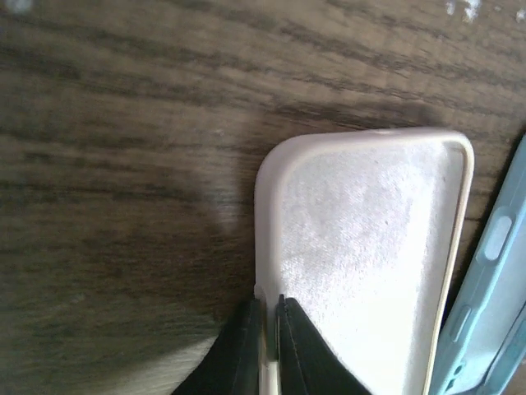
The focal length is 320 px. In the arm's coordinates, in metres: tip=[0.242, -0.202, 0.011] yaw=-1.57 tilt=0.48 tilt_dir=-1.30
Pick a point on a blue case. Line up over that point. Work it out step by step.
Blue case: at (494, 271)
Going straight down, the gripper lands at: (268, 317)
Offset right in the picture ≈ 0.105 m
Offset up in the picture ≈ -0.010 m, ignoring height (the point only appears above the landing spot because of the viewpoint)
Picture right, in the arm's axes = (cos(yaw), sin(yaw)) = (cos(-1.57), sin(-1.57)) = (0.001, -1.000)
Picture up, in the arm's axes = (-sin(yaw), cos(yaw)) = (1.000, 0.001)
Move = offset right × picture right + offset up × picture up = 0.105 × (0.001, -1.000) + (-0.010) × (1.000, 0.001) = (-0.010, -0.105) m
New position = tip + move = (0.242, -0.202) + (-0.010, -0.105) = (0.232, -0.307) m
Distance to move = √((-0.010)² + (-0.105)²) = 0.105 m
Lined up before the move (within 0.02 m)? 0.105 ≥ 0.02, so no
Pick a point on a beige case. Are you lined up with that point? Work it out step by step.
Beige case: at (369, 248)
Going straight down, the gripper lands at: (268, 317)
Offset right in the picture ≈ 0.041 m
Offset up in the picture ≈ 0.012 m
Picture right, in the arm's axes = (cos(yaw), sin(yaw)) = (cos(-1.57), sin(-1.57)) = (0.001, -1.000)
Picture up, in the arm's axes = (-sin(yaw), cos(yaw)) = (1.000, 0.001)
Move = offset right × picture right + offset up × picture up = 0.041 × (0.001, -1.000) + 0.012 × (1.000, 0.001) = (0.012, -0.041) m
New position = tip + move = (0.242, -0.202) + (0.012, -0.041) = (0.254, -0.243) m
Distance to move = √(0.012² + (-0.041)²) = 0.043 m
Lined up (within 0.02 m)? 0.043 ≥ 0.02, so no
